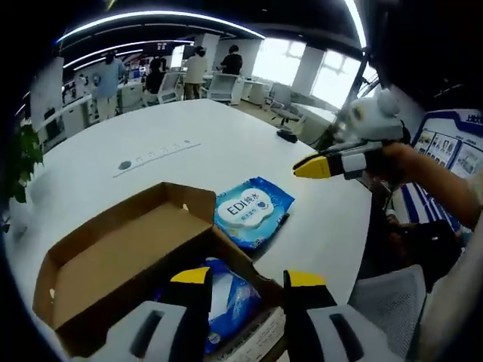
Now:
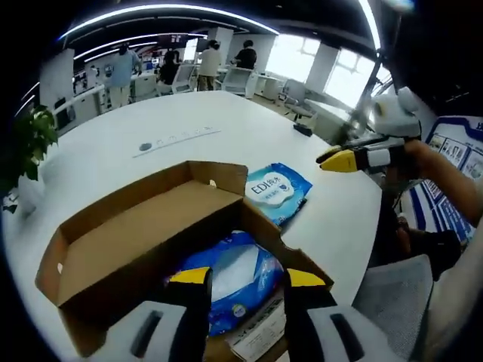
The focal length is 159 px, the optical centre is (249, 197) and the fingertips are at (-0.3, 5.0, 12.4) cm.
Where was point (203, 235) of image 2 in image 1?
[176, 265]
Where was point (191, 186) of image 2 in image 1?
[166, 209]
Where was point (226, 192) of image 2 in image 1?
[197, 219]
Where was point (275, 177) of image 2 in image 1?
[254, 194]
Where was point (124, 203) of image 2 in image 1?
[105, 228]
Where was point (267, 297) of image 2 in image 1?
[243, 324]
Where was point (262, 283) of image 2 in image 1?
[236, 311]
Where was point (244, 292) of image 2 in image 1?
[217, 321]
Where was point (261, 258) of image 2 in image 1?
[235, 287]
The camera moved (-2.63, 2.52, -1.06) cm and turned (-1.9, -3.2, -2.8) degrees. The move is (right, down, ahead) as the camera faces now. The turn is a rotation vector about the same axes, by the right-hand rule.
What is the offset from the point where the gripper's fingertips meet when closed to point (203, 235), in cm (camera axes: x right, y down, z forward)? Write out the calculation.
Same point in image 1: (176, 265)
Lens distortion: too large to triangulate
Estimated depth ≈ 17.5 cm
Right of the camera ≈ -5.3 cm
Down from the camera ≈ 4.5 cm
From the fingertips = (right, down, depth) - fingertips = (-5.3, 4.5, 17.5) - (-0.3, 5.0, 12.4) = (-5.0, -0.5, 5.1) cm
If I closed now, would that point be between the fingertips? no
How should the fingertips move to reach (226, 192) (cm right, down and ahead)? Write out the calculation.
Same point in image 1: (197, 219)
Lens distortion: too large to triangulate
Estimated depth ≈ 21.5 cm
Right of the camera = (x - centre x) × depth / focal length = (226 - 249) × 21.5 / 159 = -3.1 cm
Down from the camera = (y - centre y) × depth / focal length = (192 - 197) × 21.5 / 159 = -0.7 cm
From the fingertips = (right, down, depth) - fingertips = (-3.1, -0.7, 21.5) - (-0.3, 5.0, 12.4) = (-2.8, -5.7, 9.1) cm
If I closed now, would that point be between the fingertips? no
